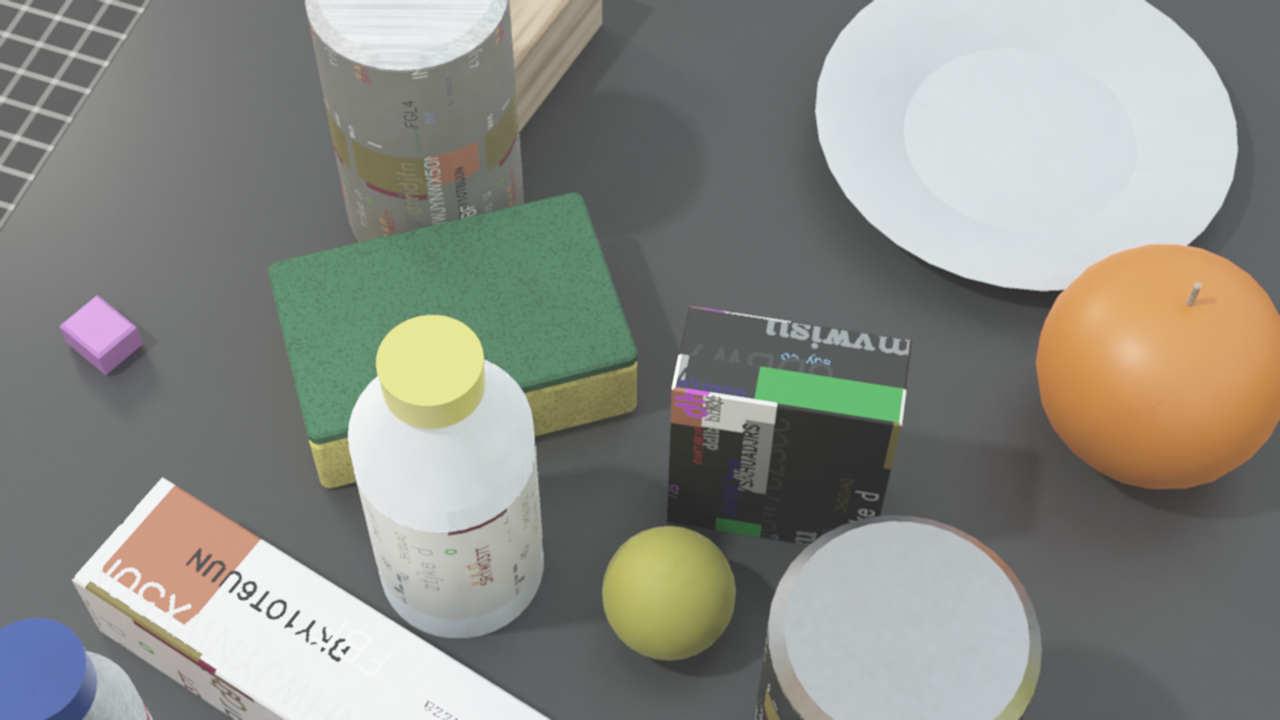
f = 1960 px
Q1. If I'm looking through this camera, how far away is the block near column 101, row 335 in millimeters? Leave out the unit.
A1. 692

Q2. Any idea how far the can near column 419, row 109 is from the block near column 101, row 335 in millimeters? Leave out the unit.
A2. 149

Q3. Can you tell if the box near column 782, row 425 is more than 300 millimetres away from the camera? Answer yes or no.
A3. yes

